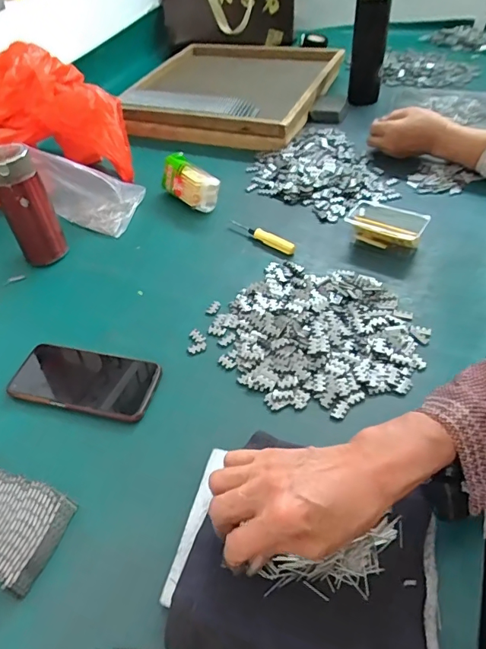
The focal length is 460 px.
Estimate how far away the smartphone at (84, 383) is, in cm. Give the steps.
Edges: (18, 369), (152, 396)
True span across the line of sight ≈ 15.5 cm
Apparent span = √((152 - 18)² + (396 - 369)²) = 137 px
Distance = focal length · true span / apparent span = 460 · 15.5 / 137 = 52.0 cm
